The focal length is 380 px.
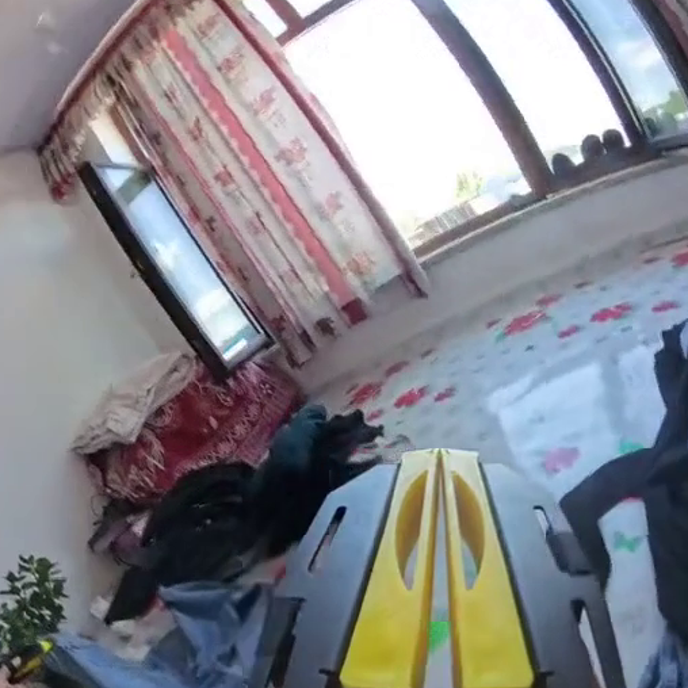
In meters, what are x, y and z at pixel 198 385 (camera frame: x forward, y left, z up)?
(2.103, 0.825, -0.197)

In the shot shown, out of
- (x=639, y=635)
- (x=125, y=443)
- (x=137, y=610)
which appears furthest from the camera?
(x=125, y=443)

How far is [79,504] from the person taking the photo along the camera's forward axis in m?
1.661

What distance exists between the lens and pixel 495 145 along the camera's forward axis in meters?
2.050

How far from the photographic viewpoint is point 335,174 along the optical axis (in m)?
2.071

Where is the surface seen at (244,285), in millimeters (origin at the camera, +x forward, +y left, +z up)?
(2337, 602, 370)

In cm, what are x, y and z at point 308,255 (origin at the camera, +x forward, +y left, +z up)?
(222.7, 21.2, 51.2)

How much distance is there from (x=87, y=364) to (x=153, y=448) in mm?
812

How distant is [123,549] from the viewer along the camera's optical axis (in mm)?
1538

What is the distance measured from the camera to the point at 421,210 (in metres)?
2.223

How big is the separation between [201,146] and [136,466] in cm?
178.9

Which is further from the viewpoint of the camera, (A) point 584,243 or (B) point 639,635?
(A) point 584,243

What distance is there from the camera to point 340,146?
2042 millimetres

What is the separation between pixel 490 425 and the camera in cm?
103.6

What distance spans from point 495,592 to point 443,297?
2.174m

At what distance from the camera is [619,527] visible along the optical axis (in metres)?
0.479

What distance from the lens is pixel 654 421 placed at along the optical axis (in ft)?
2.163

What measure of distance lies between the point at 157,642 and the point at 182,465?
877 mm

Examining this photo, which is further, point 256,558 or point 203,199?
point 203,199

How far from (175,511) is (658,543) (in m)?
1.253

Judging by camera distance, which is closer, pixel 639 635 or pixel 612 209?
pixel 639 635

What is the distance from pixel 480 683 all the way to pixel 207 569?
50.47 inches

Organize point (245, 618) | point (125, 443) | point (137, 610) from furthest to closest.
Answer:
1. point (125, 443)
2. point (137, 610)
3. point (245, 618)
